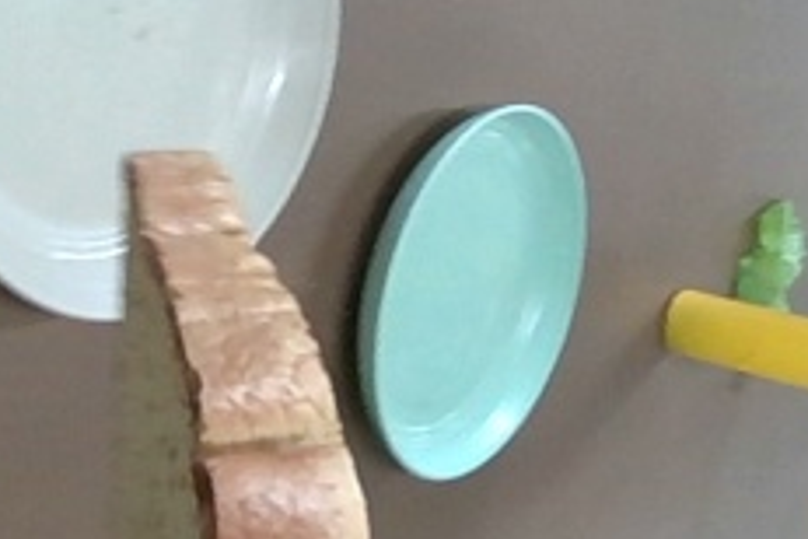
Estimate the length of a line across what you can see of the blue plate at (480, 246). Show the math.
True span ≈ 20.1 cm
Edge pixels: (422, 473), (522, 105)
Apparent span = √((522 - 422)² + (473 - 105)²) = 381 px
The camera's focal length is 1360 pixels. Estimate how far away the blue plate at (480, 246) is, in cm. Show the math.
Distance from the camera = focal length × true span / apparent span = 1360 × 20.1 / 381 = 71.7 cm
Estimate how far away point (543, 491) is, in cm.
90.3
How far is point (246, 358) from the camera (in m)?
0.156
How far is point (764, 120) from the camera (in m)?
1.083
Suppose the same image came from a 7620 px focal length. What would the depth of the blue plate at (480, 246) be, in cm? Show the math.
Distance from the camera = focal length × true span / apparent span = 7620 × 20.1 / 381 = 402.0 cm
